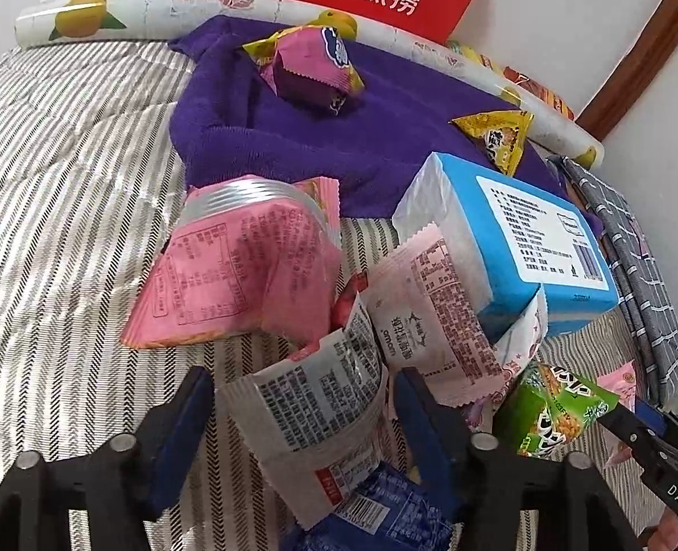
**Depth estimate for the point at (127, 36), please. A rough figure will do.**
~230 mm

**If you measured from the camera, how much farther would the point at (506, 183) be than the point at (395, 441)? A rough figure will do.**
~45 mm

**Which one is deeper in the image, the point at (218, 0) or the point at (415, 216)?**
The point at (218, 0)

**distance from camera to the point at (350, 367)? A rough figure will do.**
~97 mm

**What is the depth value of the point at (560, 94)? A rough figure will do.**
~545 mm

